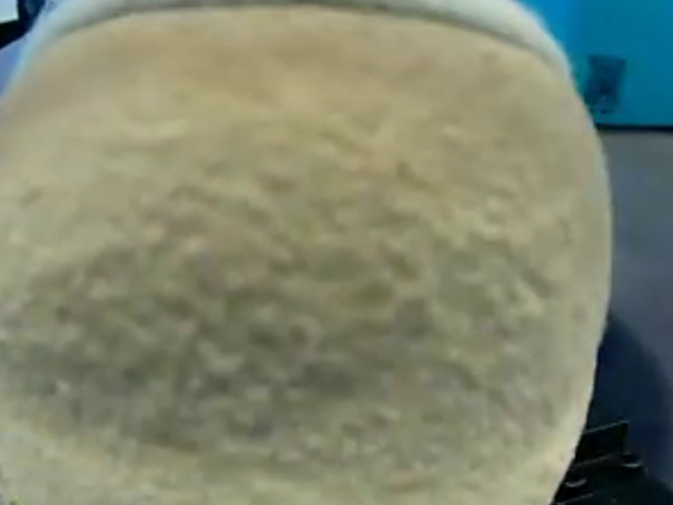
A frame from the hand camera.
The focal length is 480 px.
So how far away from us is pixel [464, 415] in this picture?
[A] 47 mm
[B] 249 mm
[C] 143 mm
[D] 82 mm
A
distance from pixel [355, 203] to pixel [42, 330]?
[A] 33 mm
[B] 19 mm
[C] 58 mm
A
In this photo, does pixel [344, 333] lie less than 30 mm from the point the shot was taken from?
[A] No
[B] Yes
A
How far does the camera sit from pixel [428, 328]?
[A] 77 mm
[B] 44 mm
B
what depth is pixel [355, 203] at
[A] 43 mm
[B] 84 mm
A
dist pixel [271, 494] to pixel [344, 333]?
18 mm.
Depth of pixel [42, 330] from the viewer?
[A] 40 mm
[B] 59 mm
A
